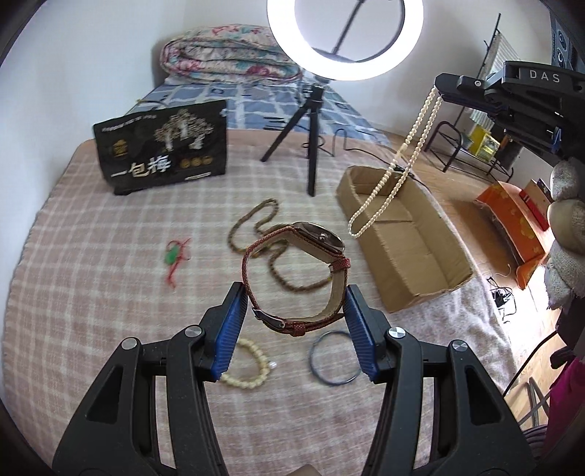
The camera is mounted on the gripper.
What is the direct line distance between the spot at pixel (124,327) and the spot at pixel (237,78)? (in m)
1.12 m or so.
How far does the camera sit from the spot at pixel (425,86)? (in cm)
Somewhere near 144 cm.
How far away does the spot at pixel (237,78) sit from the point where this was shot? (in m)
It's roughly 0.91 m from the lens.
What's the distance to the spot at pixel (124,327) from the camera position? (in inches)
The depth is 8 in.
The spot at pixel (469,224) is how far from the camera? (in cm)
114 cm.
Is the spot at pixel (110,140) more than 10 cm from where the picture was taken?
yes
